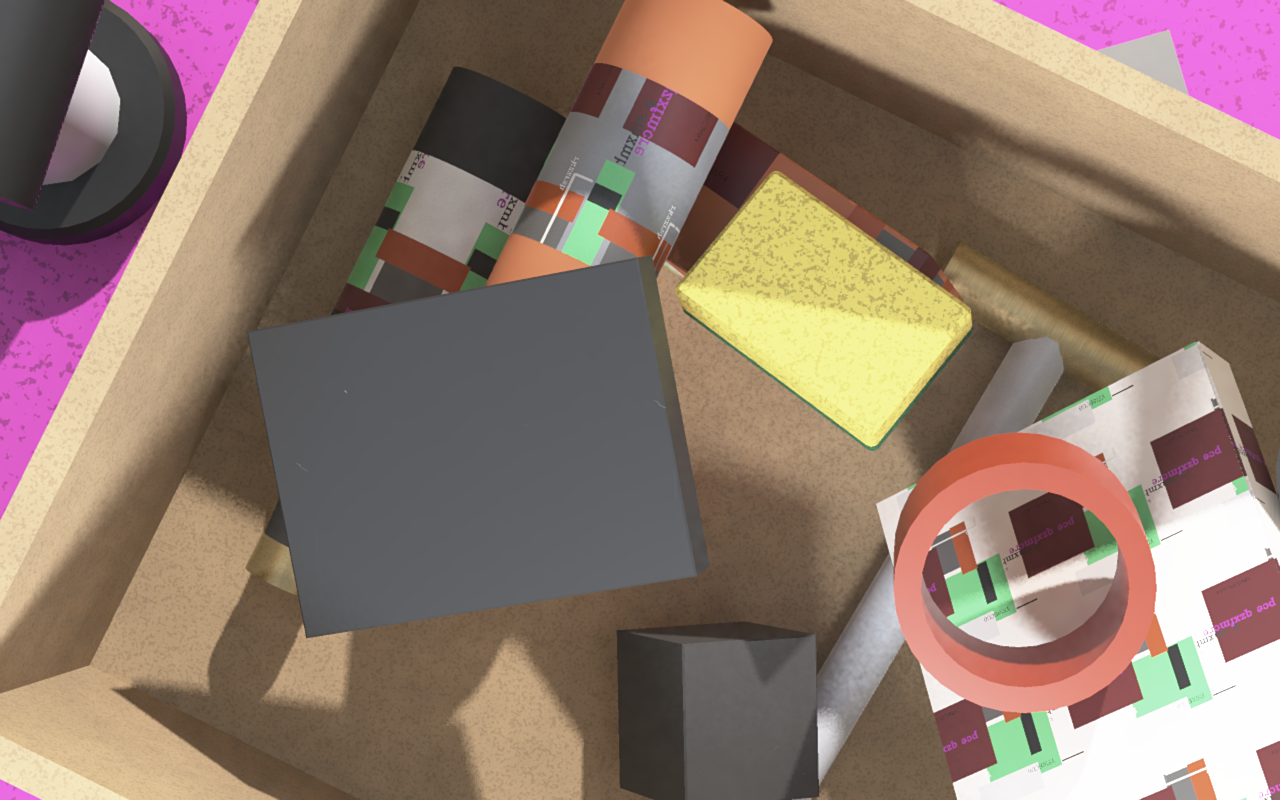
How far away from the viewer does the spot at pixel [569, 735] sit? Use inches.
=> 42.8
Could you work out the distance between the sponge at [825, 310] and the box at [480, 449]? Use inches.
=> 5.6
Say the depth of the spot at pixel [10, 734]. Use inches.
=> 34.7
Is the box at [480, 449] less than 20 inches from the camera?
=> No
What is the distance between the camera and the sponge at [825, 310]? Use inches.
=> 37.6
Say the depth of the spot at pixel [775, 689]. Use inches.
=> 40.1
